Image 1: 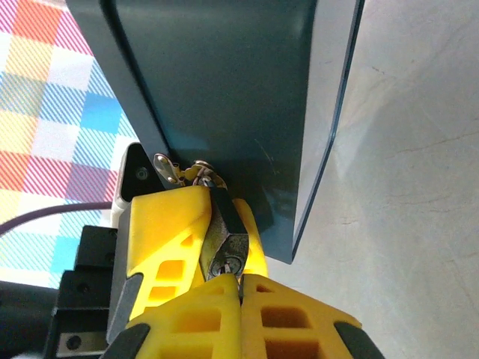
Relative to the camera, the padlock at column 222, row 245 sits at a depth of 10 cm.
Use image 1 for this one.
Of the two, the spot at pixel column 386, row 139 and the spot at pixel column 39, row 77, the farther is the spot at pixel column 39, row 77.
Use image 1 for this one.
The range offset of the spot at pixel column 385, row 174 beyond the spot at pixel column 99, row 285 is 4 cm.
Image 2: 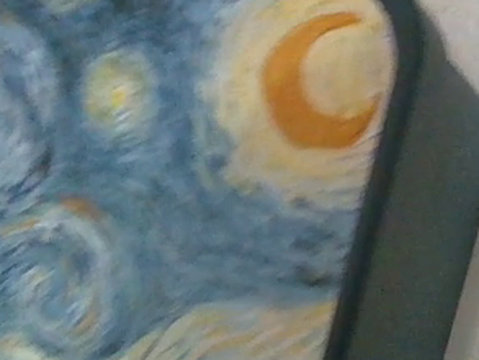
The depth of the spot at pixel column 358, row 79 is 9 cm.
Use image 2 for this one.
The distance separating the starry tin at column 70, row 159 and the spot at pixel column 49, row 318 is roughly 3 cm.
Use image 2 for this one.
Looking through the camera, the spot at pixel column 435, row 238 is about 11 cm away.
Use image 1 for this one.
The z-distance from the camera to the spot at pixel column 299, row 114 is 8 cm.
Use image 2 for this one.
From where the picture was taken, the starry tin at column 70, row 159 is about 12 cm away.
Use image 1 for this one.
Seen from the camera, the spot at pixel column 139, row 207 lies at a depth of 11 cm.
